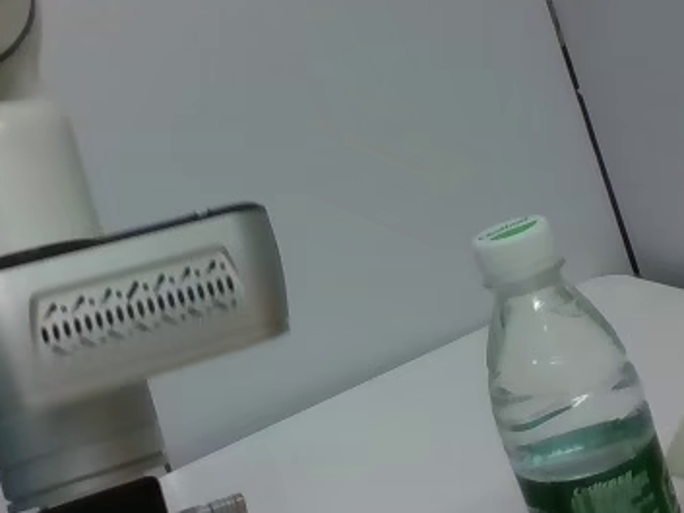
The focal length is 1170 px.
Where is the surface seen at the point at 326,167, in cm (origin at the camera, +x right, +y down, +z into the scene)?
(-1.2, -6.6, 86.9)

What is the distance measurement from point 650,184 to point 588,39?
0.380 ft

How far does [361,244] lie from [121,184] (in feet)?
0.61

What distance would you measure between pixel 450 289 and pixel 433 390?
110 millimetres

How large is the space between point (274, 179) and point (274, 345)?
12.6cm

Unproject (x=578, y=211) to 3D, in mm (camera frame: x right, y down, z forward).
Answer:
(186, -35, 926)

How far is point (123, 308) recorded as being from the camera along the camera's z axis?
38.2 cm

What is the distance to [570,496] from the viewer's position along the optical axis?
458 millimetres

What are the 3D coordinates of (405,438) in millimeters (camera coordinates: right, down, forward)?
(41, 118, 764)

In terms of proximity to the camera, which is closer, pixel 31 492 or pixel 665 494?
pixel 31 492

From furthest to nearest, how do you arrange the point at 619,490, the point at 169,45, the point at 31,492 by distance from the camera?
the point at 169,45, the point at 619,490, the point at 31,492

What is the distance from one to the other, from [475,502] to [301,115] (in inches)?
13.17

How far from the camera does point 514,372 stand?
461 millimetres

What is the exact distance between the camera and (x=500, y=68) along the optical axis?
0.89 meters

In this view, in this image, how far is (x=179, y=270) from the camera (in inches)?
15.21

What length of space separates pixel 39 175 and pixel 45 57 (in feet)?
1.37

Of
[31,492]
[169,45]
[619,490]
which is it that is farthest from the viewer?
[169,45]

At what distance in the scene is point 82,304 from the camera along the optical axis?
1.243ft

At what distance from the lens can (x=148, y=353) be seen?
0.38 metres

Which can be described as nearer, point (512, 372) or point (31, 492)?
point (31, 492)

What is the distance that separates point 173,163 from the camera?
839mm

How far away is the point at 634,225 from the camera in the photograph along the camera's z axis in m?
0.92

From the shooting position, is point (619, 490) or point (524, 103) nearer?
point (619, 490)
